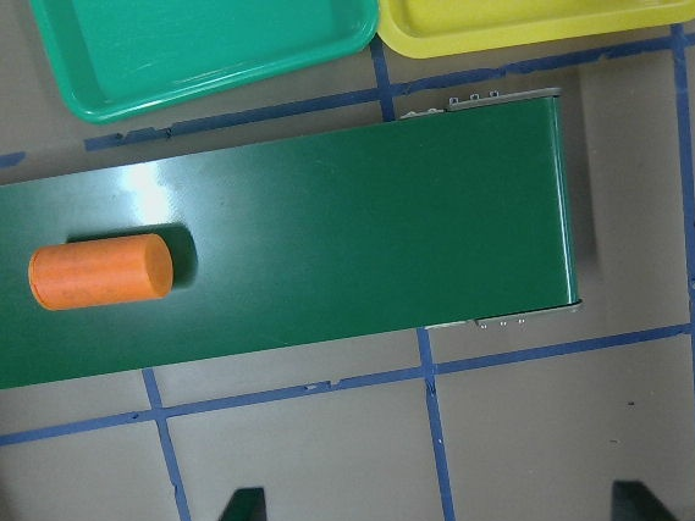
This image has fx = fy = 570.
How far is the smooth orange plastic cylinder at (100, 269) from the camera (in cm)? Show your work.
Actual span ≈ 4.4 cm
Edge pixels: (97, 241), (104, 304)
Span in the image = √((104 - 97)² + (304 - 241)²) = 63 px
Distance = focal length · actual span / span in the image = 570 · 4.4 / 63 = 39.8 cm
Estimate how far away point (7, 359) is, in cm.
42.8
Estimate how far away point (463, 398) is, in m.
0.51
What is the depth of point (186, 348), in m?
0.42
